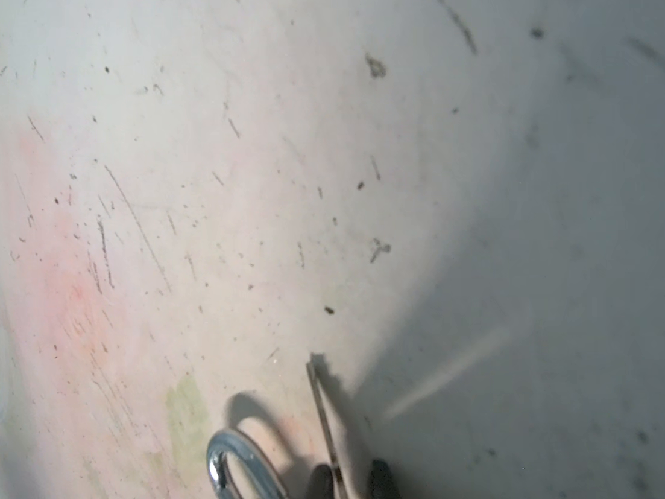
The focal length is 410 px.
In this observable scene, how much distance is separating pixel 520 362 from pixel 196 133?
3.77 inches

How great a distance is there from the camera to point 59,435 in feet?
0.918

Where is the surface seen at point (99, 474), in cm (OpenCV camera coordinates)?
(-13.6, 12.3, 24.1)

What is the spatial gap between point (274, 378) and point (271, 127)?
6.3 cm

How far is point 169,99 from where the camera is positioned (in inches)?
4.66

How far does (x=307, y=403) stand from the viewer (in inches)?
4.21

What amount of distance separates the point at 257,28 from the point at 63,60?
0.107 metres

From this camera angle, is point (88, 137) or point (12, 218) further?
point (12, 218)

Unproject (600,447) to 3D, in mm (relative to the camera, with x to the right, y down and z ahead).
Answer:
(43, 30, 64)

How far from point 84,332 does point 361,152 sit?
7.39 inches

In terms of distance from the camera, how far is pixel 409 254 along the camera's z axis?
0.258 feet

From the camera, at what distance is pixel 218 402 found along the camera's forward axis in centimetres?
13.6

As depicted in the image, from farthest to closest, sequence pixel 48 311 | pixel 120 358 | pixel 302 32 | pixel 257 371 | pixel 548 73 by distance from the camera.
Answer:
pixel 48 311
pixel 120 358
pixel 257 371
pixel 302 32
pixel 548 73

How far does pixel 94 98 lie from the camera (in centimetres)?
14.6

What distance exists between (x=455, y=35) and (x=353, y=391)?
72mm

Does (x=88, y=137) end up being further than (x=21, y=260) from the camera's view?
No

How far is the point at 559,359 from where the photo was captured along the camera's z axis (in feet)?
0.213

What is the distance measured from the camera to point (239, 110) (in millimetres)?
101

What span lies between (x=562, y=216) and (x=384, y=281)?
3.5cm

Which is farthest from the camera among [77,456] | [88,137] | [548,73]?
[77,456]

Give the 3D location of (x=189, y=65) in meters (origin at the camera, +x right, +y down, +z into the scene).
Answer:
(-0.038, -0.045, 0.110)

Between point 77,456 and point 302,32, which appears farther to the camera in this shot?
point 77,456

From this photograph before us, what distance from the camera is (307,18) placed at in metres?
0.083
